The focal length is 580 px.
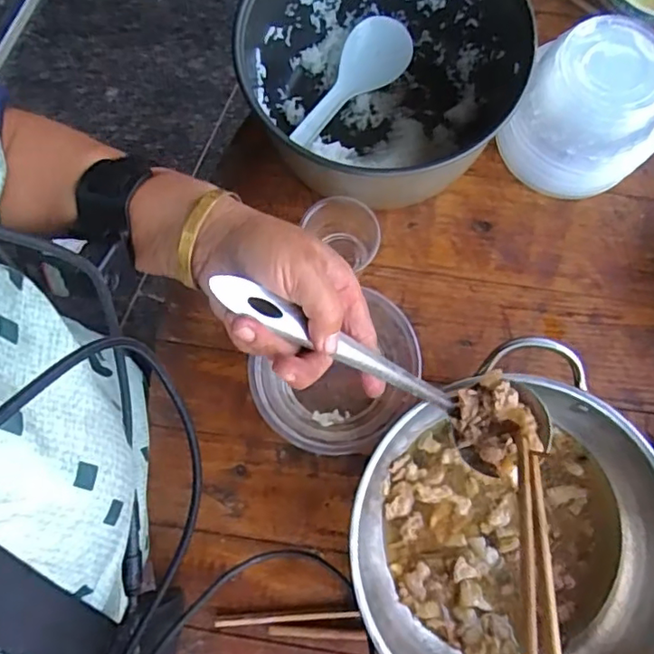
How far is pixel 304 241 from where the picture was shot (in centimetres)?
31.7

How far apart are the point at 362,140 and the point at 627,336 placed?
0.309 meters

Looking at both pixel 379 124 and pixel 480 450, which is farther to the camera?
pixel 379 124

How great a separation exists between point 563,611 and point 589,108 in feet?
1.337

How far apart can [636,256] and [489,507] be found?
0.890ft

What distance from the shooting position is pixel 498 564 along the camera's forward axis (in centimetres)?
48.5

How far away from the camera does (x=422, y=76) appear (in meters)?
0.562

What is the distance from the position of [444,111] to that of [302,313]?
332 millimetres

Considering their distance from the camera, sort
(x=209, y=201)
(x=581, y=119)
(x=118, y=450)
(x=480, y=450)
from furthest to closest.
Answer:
1. (x=581, y=119)
2. (x=480, y=450)
3. (x=209, y=201)
4. (x=118, y=450)

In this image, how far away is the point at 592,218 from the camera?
54.4 cm

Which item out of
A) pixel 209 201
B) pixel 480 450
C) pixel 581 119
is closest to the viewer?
pixel 209 201

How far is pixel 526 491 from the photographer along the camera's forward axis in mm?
343

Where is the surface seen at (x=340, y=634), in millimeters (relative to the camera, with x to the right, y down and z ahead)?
(12, 250, 491)

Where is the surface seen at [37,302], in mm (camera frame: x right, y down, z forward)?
(-138, -12, 280)

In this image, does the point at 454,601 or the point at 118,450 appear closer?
the point at 118,450

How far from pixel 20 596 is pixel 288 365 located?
0.512ft

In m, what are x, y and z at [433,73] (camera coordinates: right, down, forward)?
(0.108, -0.255, 0.564)

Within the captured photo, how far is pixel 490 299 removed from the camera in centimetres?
53.4

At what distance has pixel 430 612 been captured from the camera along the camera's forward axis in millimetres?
479

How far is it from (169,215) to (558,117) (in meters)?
0.332

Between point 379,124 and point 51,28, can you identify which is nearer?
point 379,124

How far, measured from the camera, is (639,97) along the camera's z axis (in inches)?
17.50

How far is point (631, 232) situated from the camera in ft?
1.775
